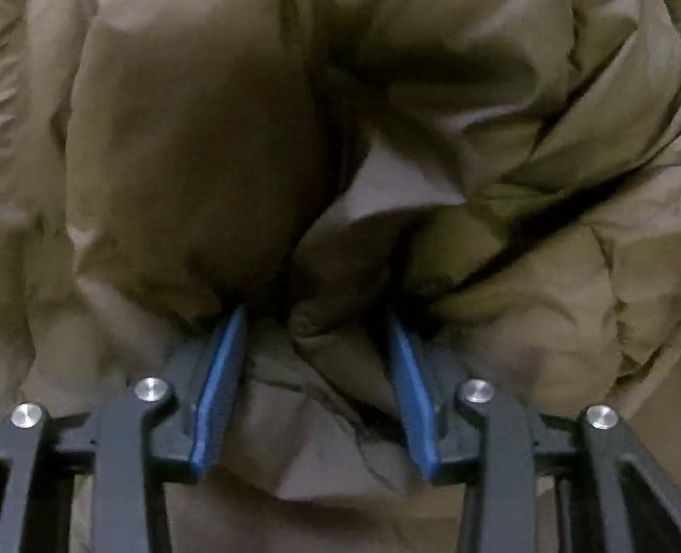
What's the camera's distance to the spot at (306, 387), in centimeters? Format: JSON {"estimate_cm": 9.9}
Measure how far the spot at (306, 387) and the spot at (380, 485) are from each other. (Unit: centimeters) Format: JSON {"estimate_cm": 3.0}
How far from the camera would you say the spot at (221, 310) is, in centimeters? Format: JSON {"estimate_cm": 10.2}
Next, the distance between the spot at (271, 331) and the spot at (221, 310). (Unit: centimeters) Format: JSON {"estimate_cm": 1.4}
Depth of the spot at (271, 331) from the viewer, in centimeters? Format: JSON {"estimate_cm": 10.7}
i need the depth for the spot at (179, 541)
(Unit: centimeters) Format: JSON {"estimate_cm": 10.6}
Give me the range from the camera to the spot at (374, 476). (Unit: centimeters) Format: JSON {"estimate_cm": 9.4}
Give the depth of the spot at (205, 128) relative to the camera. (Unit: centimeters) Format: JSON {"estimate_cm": 7.5}
